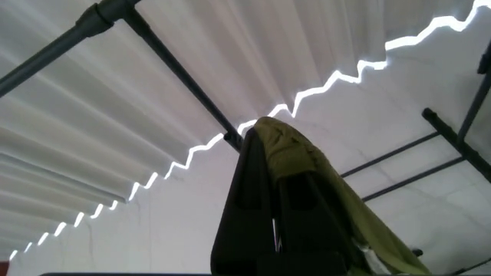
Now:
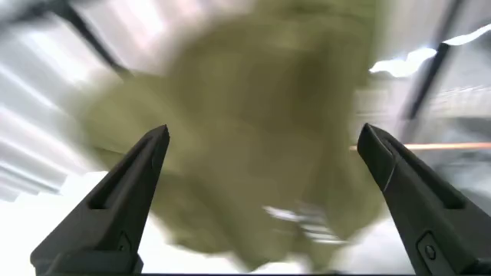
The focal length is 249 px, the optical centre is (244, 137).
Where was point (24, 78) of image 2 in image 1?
[74, 93]
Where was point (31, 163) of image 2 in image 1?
[88, 172]
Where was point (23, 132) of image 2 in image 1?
[79, 144]
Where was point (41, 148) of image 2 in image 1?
[96, 157]
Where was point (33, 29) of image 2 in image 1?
[78, 45]
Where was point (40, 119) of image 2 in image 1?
[91, 130]
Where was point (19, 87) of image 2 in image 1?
[71, 102]
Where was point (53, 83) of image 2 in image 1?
[99, 95]
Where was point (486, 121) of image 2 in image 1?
out of view
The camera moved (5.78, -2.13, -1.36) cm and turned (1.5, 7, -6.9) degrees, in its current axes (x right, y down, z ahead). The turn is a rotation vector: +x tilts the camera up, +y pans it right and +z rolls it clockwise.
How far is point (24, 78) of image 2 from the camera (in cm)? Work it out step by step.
Match in image 1: (74, 93)
Lens distortion: small
Corrected for the turn = (74, 93) rotated by (-1.5, -7, 6.9) degrees = (33, 72)
Disparity in x = 33 − 24 = 9 px, too small to triangulate
Estimated depth ≈ 105.6 cm
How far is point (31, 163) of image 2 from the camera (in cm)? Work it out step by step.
Match in image 1: (88, 172)
Lens distortion: small
Corrected for the turn = (88, 172) rotated by (-1.5, -7, 6.9) degrees = (37, 159)
Disparity in x = 37 − 31 = 6 px, too small to triangulate
Estimated depth ≈ 141.4 cm
